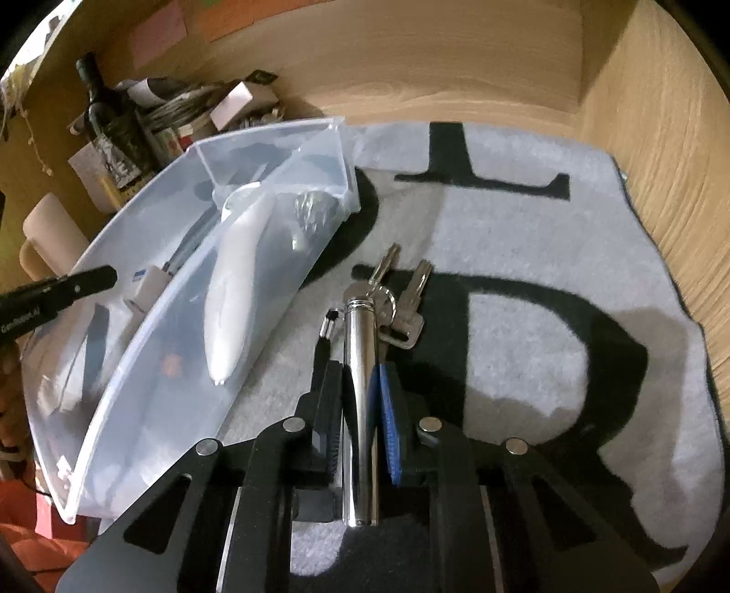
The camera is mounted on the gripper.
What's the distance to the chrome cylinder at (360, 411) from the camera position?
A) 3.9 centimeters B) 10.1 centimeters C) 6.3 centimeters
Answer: B)
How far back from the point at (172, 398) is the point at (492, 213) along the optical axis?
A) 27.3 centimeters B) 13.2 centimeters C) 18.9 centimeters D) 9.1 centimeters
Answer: D)
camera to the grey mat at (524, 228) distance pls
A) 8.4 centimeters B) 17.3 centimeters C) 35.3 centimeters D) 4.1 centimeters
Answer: B)
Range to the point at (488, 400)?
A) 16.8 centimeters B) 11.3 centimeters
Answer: B)
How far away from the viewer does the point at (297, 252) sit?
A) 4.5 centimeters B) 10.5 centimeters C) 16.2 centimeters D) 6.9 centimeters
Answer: C)
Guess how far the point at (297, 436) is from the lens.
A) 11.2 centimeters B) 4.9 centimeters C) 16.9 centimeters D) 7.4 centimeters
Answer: D)
